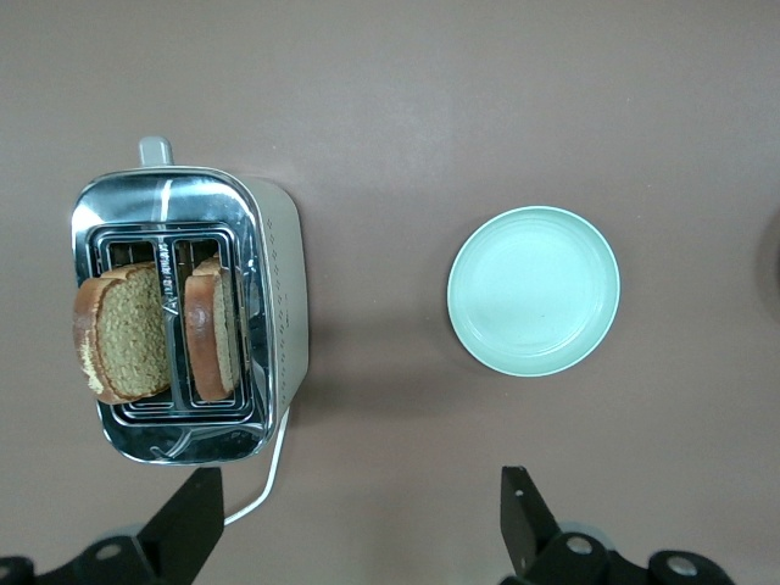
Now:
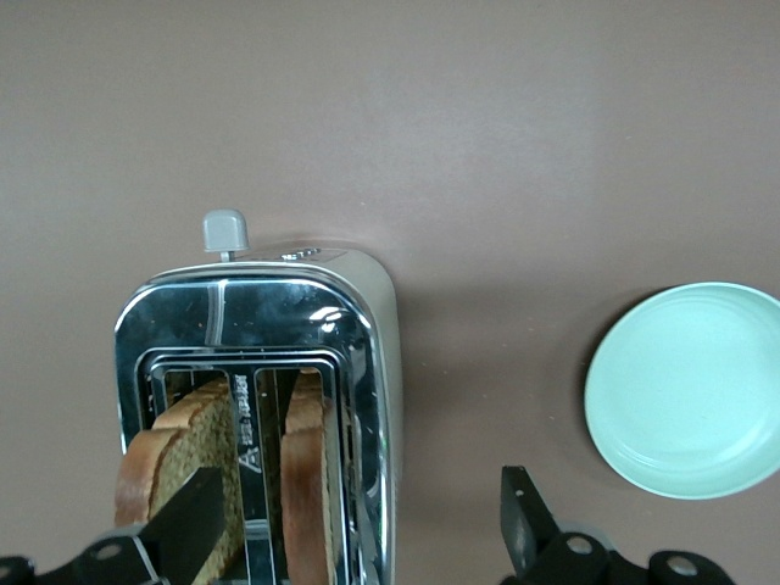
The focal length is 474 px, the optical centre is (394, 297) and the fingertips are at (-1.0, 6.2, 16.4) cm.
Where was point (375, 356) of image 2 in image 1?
[256, 229]
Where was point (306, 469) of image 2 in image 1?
[202, 293]
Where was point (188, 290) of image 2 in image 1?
[124, 183]
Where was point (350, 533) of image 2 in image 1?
[244, 364]
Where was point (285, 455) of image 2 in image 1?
[188, 285]
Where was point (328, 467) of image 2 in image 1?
[226, 310]
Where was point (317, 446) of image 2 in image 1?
[211, 282]
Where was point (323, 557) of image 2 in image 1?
[216, 361]
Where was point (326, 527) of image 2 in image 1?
[218, 338]
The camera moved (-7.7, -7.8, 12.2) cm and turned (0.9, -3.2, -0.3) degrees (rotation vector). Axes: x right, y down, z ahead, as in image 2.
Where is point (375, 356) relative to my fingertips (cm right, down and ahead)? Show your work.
In image 1: (256, 229)
Lens distortion: small
With the camera's turn undone = (256, 229) rotated by (-0.9, 3.2, 0.3) degrees = (285, 237)
Disparity in y = 237 - 356 = -119 px
Pixels from centre = 237 - 297 = -60 px
Depth = (focal length × move down - pixels from centre × move ahead) / disparity = (474 × (-7.8) - (-60) × 12.2) / (-119) = (-3697.2 - (-732)) / (-119) = -2965.2 / (-119) = 24.9 cm
Right of the camera = (x - centre x) × depth / focal length = (375 - 394) × 24.9 / 474 = -1.0 cm
Down from the camera = (y - centre y) × depth / focal length = (356 - 297) × 24.9 / 474 = 3.1 cm
Offset = (right, down, depth) - fingertips = (-1.0, 3.1, 24.9) - (-1.0, 6.2, 16.4) = (0.0, -3.1, 8.5) cm
Between the fingers? no
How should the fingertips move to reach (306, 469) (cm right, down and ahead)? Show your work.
In image 1: (202, 293)
Lens distortion: small
With the camera's turn undone = (202, 293) rotated by (-0.9, 3.2, 0.3) degrees = (232, 300)
Disparity in y = 300 - 469 = -169 px
Pixels from centre = 300 - 297 = 3 px
Depth = (focal length × move down - pixels from centre × move ahead) / disparity = (474 × (-7.8) - 3 × 12.2) / (-169) = (-3697.2 - 36.6) / (-169) = -3733.8 / (-169) = 22.1 cm
Right of the camera = (x - centre x) × depth / focal length = (306 - 394) × 22.1 / 474 = -4.1 cm
Down from the camera = (y - centre y) × depth / focal length = (469 - 297) × 22.1 / 474 = 8.0 cm
Offset = (right, down, depth) - fingertips = (-4.1, 8.0, 22.1) - (-1.0, 6.2, 16.4) = (-3.1, 1.8, 5.7) cm
Between the fingers? no
